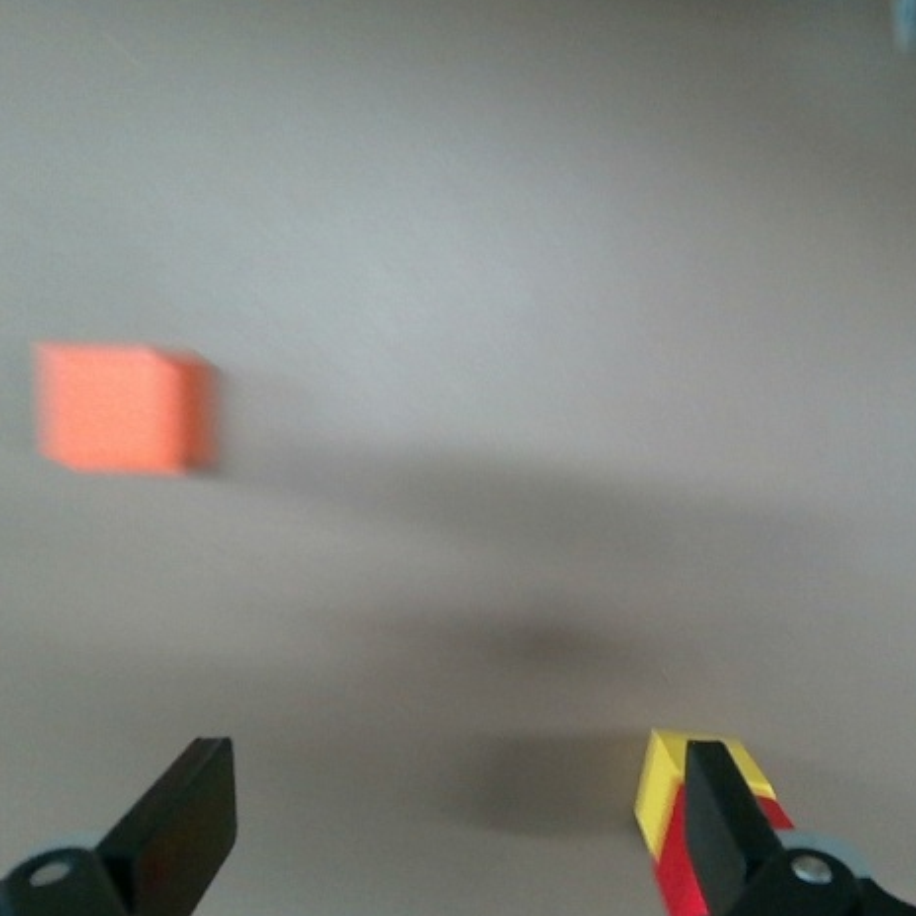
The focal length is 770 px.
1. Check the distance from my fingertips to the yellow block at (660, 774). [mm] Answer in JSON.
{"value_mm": 257}
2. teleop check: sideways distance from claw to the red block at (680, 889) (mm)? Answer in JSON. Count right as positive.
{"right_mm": 83}
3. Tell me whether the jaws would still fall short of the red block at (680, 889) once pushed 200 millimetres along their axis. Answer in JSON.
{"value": false}
